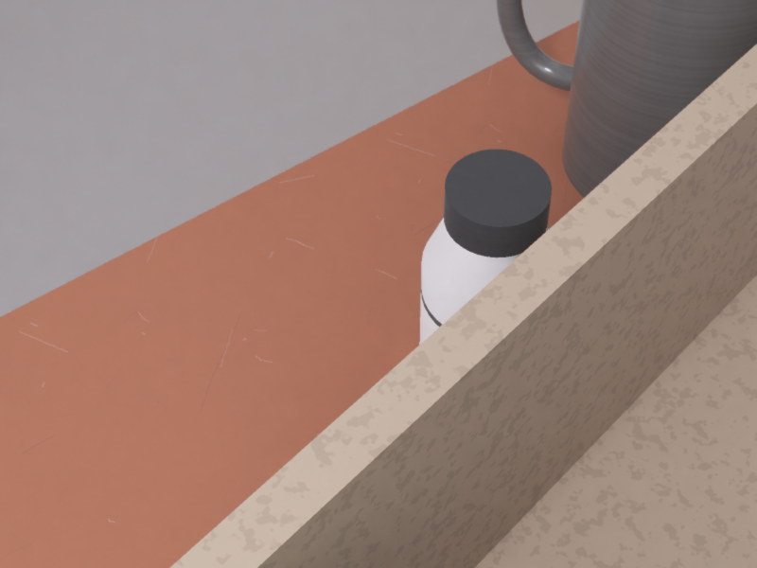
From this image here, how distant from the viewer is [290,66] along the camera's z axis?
5.139 feet

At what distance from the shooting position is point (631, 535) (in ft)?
1.359

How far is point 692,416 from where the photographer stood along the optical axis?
17.41 inches

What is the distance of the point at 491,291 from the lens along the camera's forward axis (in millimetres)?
328

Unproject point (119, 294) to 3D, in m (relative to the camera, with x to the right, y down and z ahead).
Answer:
(-0.096, 0.004, 0.483)

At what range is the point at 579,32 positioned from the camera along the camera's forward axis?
47.2 cm

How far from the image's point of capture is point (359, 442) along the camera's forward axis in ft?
0.985

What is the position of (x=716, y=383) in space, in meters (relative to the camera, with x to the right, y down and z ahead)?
(0.117, 0.034, 0.450)

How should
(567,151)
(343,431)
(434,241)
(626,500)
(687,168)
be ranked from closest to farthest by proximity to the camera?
(343,431) < (687,168) < (434,241) < (626,500) < (567,151)

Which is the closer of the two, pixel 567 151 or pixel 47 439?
pixel 47 439

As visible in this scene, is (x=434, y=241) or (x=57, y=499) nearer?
(x=434, y=241)

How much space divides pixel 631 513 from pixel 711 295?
0.082 m

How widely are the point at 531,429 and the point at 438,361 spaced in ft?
0.233

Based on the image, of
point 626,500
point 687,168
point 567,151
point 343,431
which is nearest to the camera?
point 343,431

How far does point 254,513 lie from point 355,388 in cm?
16.8

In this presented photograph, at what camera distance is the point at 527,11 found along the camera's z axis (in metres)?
1.625

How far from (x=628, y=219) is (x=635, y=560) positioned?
0.124m

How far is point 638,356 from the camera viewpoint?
419 mm

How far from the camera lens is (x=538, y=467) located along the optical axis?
0.401 metres

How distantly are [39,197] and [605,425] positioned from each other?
3.636 feet

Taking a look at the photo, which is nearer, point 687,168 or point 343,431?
point 343,431

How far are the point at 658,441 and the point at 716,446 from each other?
1.9 centimetres

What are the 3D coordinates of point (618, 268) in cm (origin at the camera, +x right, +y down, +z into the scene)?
(6.5, -0.4, 35.6)
